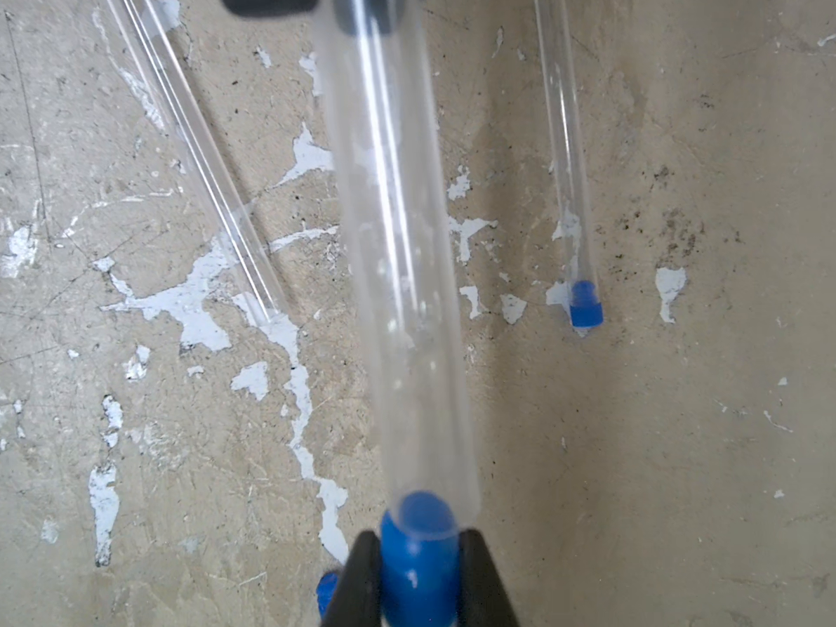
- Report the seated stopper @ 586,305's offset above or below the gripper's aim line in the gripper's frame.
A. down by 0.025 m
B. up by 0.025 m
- A.
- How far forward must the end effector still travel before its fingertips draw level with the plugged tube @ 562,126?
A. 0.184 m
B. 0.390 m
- A.
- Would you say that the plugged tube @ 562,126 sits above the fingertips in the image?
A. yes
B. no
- A.
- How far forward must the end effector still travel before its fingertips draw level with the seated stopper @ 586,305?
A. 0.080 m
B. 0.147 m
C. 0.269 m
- B.
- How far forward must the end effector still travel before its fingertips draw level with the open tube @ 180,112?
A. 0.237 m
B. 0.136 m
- B.
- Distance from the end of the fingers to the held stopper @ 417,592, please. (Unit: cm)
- 1.6 cm.
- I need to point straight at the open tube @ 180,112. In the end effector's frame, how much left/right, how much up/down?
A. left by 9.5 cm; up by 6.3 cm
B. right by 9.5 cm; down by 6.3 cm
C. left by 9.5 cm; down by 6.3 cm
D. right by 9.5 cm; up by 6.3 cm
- A.
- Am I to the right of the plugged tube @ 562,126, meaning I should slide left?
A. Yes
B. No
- B.
